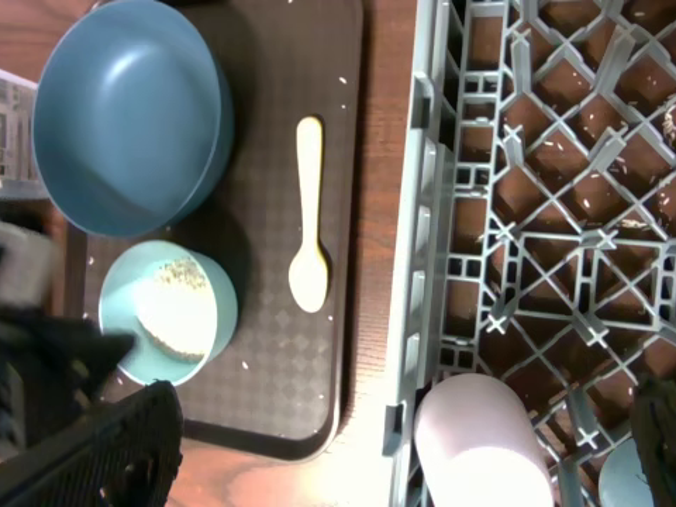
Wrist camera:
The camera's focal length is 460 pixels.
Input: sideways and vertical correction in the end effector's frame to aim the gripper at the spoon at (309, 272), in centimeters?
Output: Go 7.4 centimeters left and 10.1 centimeters down.
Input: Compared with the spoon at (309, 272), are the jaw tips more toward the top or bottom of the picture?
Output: The jaw tips are nearer the bottom of the picture than the spoon at (309, 272).
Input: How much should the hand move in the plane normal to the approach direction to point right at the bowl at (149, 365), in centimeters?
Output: Shift 21.4 centimeters left and 18.0 centimeters down.
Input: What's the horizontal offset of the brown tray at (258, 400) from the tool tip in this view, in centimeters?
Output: 12.2 centimeters left.
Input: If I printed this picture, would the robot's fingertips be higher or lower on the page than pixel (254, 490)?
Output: The robot's fingertips are higher in the picture.
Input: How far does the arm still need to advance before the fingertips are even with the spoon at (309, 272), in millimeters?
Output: I'd say 263 millimeters.
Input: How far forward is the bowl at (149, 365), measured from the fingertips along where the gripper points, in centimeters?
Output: 24.1 centimeters or so.
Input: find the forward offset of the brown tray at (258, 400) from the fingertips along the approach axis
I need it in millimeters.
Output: 234 millimeters ahead.
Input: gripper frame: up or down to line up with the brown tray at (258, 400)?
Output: You'd move down.
